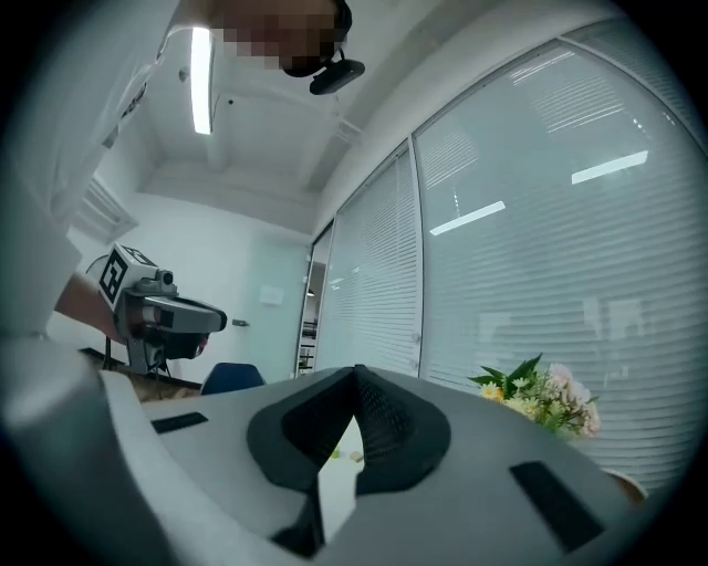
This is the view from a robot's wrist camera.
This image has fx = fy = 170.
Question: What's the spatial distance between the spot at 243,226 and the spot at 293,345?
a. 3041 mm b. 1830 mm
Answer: b

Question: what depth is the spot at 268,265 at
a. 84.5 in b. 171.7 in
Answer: a

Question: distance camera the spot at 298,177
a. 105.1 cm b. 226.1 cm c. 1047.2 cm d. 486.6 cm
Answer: b

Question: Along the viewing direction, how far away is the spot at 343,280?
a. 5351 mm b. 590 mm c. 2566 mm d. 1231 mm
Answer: d

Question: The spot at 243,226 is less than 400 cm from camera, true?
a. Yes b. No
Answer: a

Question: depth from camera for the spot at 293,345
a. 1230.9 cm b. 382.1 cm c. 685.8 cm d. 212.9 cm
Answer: d

